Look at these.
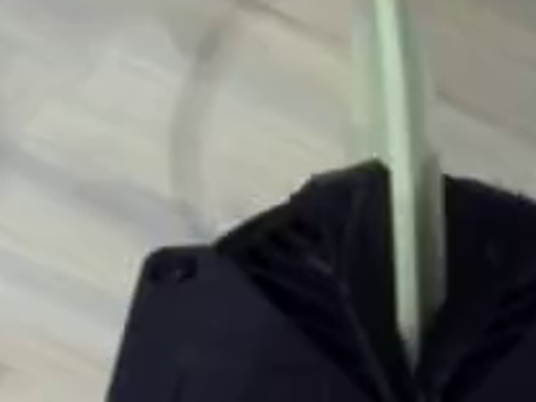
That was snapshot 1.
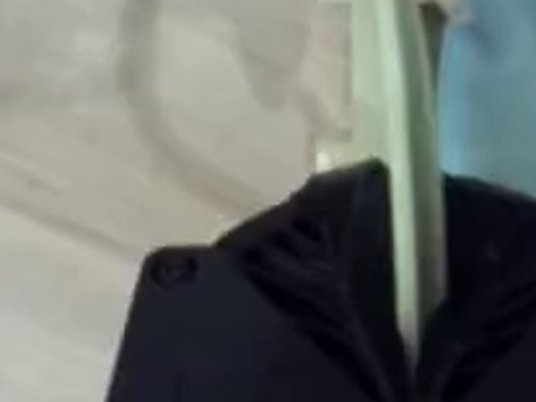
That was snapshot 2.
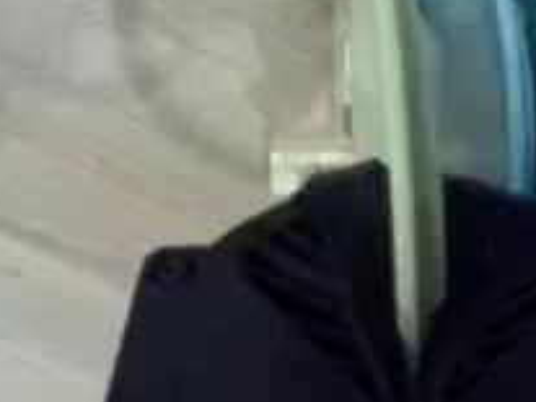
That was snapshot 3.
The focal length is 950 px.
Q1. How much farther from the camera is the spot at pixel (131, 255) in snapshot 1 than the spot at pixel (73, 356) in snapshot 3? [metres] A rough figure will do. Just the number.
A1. 0.09

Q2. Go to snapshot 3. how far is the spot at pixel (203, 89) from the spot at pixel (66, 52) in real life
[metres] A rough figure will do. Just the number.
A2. 0.04

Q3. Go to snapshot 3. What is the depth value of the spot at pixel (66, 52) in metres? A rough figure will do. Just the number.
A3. 0.31

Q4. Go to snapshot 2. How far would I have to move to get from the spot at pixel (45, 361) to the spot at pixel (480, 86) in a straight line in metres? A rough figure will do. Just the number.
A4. 0.20

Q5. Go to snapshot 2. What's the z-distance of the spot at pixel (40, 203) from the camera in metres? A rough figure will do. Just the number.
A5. 0.36

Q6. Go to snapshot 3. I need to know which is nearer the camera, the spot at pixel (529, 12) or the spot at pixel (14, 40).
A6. spot at pixel (529, 12)

